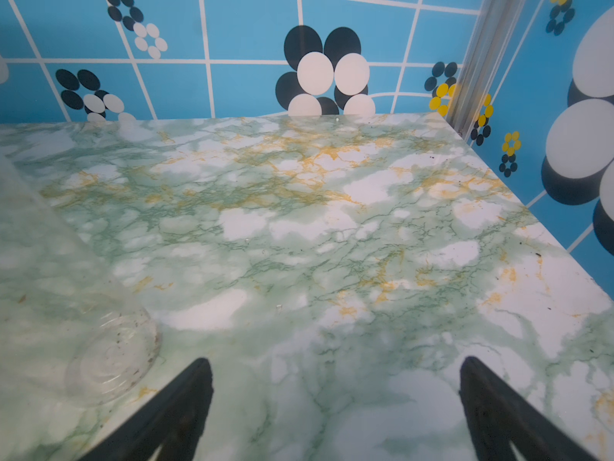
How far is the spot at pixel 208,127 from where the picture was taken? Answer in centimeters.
Looks like 38.8 cm.
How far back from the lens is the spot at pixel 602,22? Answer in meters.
0.231 m or so.
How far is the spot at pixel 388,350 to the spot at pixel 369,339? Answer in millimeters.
Approximately 14 mm.
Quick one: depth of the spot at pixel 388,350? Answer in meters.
It's 0.175 m away.
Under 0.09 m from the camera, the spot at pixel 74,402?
no
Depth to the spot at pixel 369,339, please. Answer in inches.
It's 7.1 in away.
